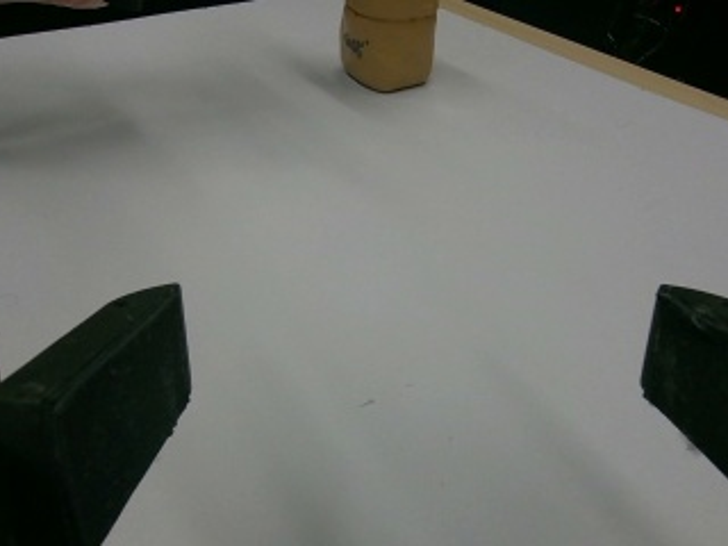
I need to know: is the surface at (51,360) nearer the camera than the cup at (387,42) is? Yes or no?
yes
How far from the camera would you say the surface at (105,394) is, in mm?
66 mm
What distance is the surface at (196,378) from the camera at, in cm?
20.5 cm
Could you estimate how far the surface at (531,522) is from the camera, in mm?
163 mm
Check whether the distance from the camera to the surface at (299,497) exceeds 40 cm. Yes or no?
no
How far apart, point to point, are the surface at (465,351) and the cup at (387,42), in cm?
27.1 cm
